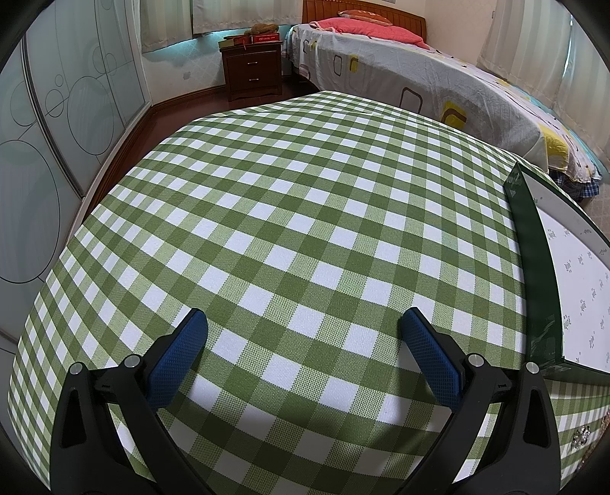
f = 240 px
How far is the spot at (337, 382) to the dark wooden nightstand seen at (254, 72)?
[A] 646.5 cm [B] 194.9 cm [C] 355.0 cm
B

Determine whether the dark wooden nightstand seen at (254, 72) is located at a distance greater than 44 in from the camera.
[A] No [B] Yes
B

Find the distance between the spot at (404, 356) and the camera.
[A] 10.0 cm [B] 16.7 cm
A

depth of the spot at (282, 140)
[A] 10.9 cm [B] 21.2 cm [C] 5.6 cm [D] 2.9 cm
B

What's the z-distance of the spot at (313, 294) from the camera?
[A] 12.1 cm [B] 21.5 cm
A

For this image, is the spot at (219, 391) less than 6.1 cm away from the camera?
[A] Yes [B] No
B

